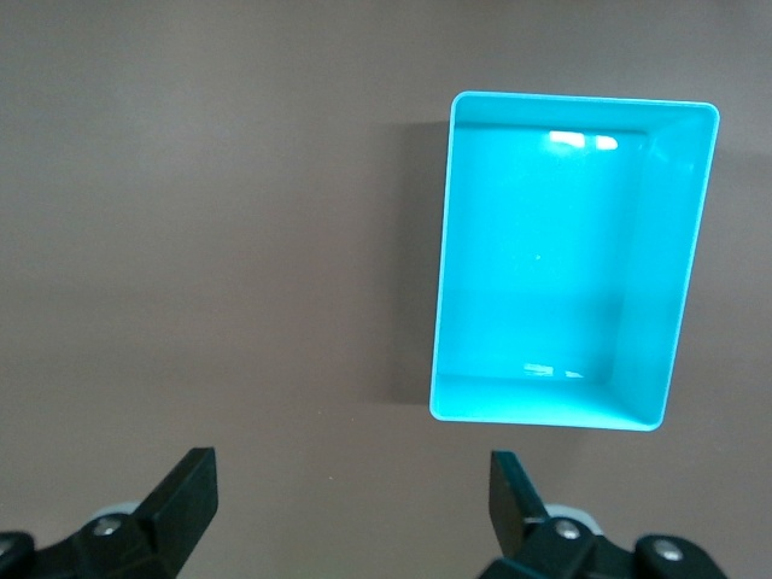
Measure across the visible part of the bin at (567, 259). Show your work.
Actual span ~ 25.2 cm
Opposite edges: (441, 252), (691, 270)
Apparent span = sqrt((691 - 441)**2 + (270 - 252)**2) = 251 px
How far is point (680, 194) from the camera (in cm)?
45.5
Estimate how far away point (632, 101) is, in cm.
40.9
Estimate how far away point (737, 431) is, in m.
0.581
